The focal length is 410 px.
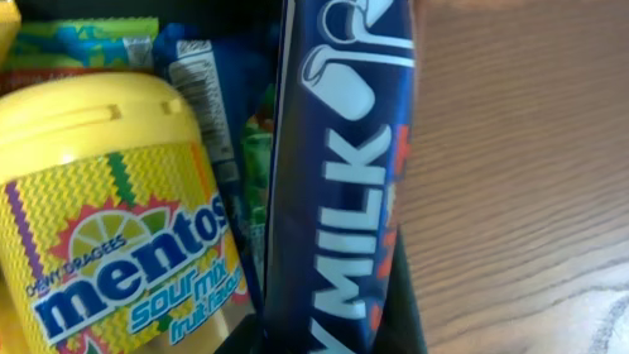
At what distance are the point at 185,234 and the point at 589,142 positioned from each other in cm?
25.0

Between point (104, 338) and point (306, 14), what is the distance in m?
0.08

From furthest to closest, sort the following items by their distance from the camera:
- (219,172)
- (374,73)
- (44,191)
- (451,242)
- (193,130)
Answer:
(451,242) → (219,172) → (193,130) → (44,191) → (374,73)

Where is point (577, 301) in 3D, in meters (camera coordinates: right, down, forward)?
(0.150, 0.071, 0.232)

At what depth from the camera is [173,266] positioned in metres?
0.09

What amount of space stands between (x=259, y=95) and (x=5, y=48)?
7.0 centimetres

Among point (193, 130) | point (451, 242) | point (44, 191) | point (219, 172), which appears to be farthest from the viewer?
point (451, 242)

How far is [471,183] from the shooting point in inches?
8.56

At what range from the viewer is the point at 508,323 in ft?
0.71

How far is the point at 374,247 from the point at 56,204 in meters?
0.07

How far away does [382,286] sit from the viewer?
69 mm

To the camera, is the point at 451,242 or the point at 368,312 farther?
the point at 451,242

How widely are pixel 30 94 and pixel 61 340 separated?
55 millimetres

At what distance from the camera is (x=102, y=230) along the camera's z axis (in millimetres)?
88

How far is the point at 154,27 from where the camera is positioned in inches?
5.51

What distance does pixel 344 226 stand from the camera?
0.216 feet

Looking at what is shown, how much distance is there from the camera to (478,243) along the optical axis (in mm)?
214

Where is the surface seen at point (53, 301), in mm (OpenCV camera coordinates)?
(-57, 27, 87)

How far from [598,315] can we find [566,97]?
5.06 inches

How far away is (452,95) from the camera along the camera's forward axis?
0.722 ft

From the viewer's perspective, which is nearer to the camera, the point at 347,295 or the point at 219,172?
the point at 347,295

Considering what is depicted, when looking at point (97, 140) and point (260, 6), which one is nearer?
point (97, 140)

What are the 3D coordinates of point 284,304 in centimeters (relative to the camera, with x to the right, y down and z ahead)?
(-0.5, 2.2, 7.1)
